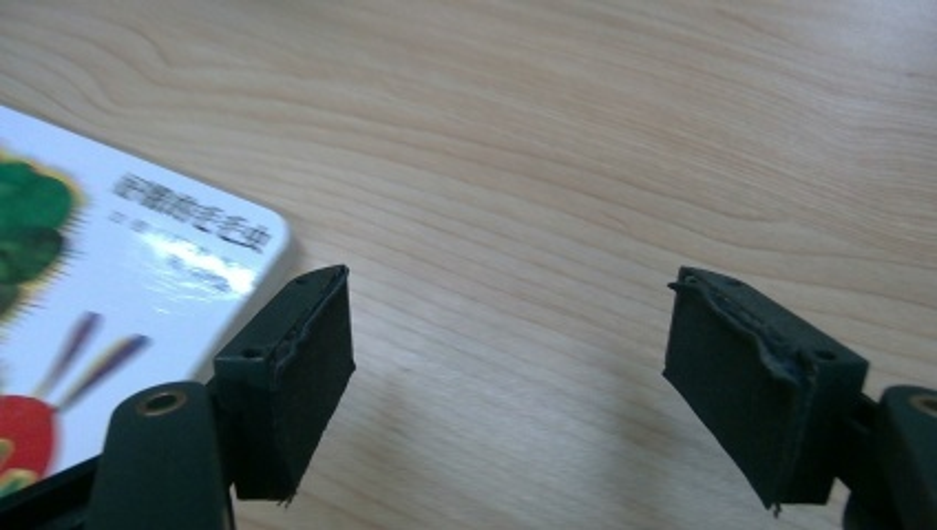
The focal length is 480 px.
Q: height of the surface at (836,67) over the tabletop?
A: About 0.0 centimetres.
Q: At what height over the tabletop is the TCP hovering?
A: About 1.7 centimetres.
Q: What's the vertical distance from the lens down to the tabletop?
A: About 11.8 centimetres.
